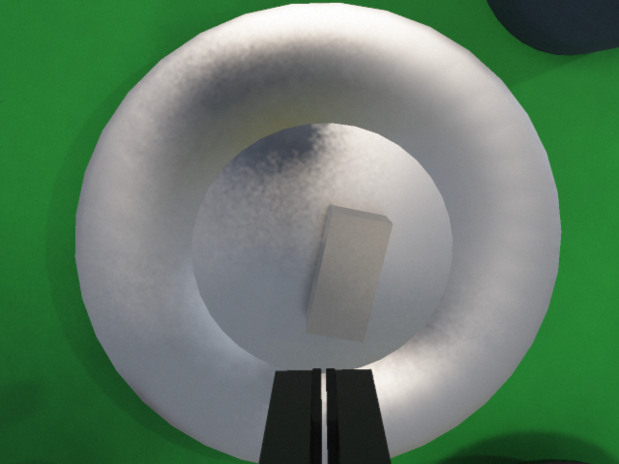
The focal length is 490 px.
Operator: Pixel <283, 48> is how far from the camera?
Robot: 0.18 m
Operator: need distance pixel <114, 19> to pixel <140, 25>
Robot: 0.01 m
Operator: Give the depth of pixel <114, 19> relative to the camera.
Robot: 0.18 m
